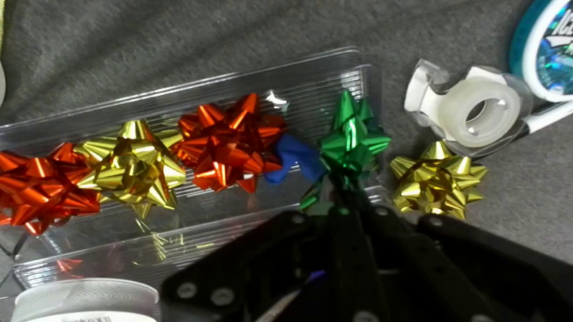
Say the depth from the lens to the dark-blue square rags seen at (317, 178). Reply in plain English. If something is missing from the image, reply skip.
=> skip
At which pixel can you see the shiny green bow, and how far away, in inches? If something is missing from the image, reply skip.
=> (352, 138), 6.1 inches
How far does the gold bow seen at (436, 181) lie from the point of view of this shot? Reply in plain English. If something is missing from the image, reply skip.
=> 9.0 inches from the camera.
